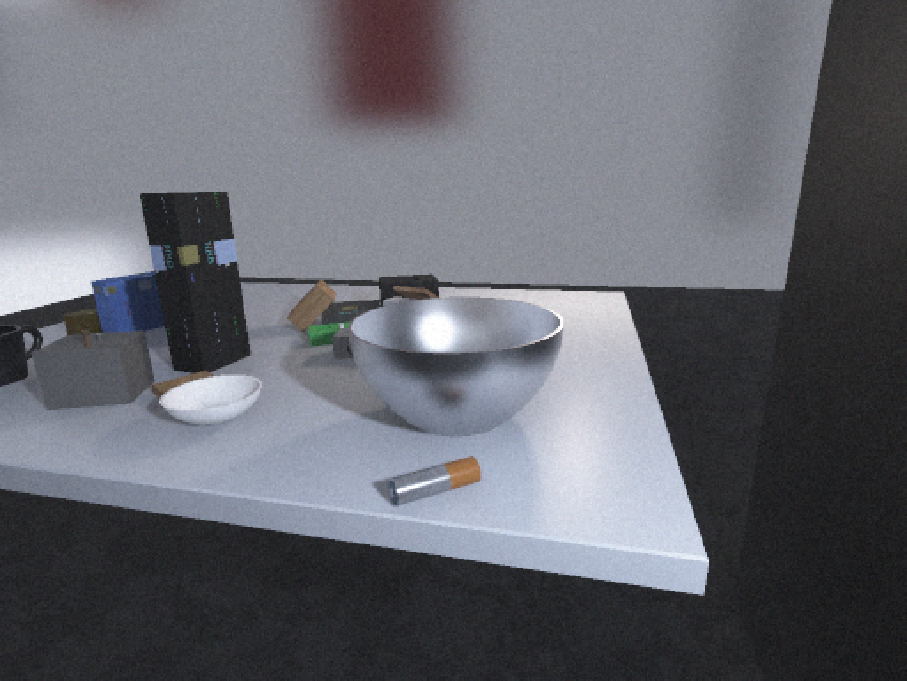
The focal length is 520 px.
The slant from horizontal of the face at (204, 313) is 90 deg.
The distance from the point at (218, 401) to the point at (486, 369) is 33.1 centimeters.
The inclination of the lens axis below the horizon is 17 deg.
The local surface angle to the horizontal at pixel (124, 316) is 90 deg.
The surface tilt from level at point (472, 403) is 64 deg.
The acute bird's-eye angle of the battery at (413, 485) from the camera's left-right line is 26 deg.
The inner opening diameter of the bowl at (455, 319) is 20.3 centimeters.
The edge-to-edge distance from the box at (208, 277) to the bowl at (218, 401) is 9.2 centimeters.
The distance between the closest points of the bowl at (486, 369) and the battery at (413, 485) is 3.9 centimeters.
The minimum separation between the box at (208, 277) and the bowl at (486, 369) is 24.9 centimeters.
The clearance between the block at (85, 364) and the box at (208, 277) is 3.7 centimeters.
